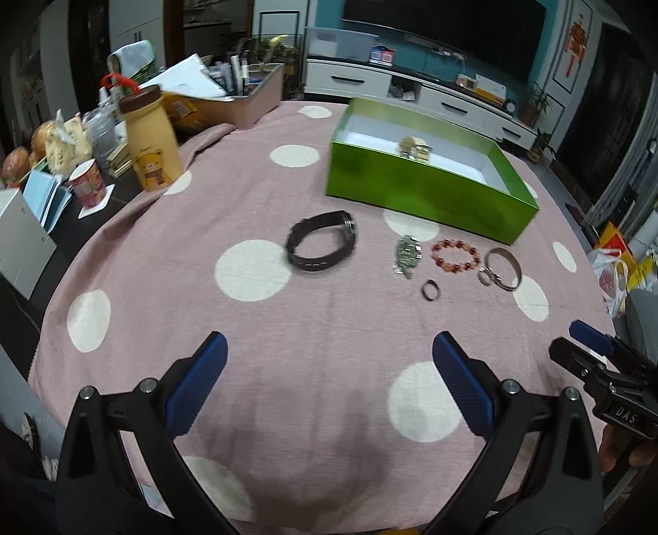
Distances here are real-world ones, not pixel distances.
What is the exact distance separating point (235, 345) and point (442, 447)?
18.7 centimetres

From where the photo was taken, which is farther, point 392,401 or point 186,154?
point 186,154

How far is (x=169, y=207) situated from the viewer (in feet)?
0.852

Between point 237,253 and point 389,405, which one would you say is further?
point 237,253

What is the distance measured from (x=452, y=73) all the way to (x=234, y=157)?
217.5 cm

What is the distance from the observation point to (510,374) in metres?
0.183

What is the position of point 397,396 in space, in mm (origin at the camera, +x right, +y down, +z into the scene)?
(54, 105, 171)

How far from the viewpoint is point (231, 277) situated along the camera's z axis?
0.218 meters

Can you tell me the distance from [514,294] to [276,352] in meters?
0.274

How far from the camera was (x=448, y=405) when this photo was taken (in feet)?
0.547

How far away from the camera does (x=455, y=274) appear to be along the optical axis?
0.251 m

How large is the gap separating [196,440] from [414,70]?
2.330m

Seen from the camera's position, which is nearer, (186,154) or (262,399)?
(262,399)

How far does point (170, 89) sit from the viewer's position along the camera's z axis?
1.062 feet

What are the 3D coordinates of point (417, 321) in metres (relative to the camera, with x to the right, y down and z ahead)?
(0.080, 0.054, 0.213)

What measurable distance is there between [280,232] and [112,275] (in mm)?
196

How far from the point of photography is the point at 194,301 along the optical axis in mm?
198

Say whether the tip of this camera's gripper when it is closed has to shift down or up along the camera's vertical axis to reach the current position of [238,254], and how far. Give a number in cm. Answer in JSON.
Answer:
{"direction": "up", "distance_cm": 4.0}

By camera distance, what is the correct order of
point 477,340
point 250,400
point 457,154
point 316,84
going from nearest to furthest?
point 250,400 < point 477,340 < point 457,154 < point 316,84

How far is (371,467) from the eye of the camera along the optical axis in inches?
5.31

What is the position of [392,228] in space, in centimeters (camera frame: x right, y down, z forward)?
(7.3, -3.7, 28.2)

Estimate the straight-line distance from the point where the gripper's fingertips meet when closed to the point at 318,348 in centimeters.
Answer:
6.9

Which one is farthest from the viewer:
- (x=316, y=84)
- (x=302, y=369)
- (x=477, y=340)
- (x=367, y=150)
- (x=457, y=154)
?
(x=316, y=84)

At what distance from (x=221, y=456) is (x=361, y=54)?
2.014m

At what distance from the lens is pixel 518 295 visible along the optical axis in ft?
0.800

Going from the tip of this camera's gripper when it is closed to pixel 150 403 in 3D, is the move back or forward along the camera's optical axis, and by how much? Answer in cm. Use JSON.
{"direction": "back", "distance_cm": 7.8}

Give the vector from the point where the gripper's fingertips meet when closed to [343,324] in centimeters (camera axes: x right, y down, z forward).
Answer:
(1.2, 1.8, 7.4)
